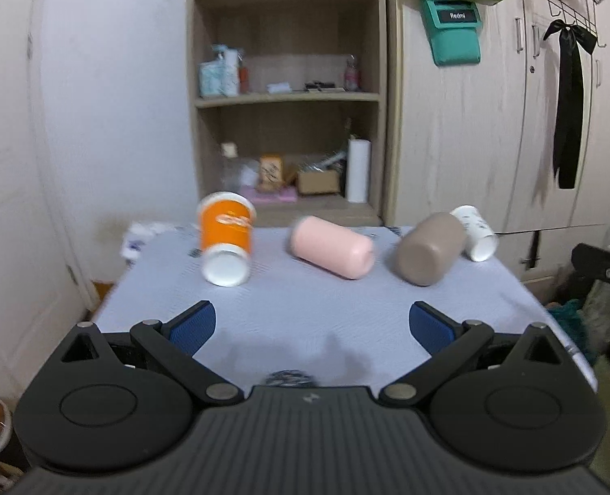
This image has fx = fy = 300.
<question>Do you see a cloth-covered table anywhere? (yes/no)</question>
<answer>Yes</answer>
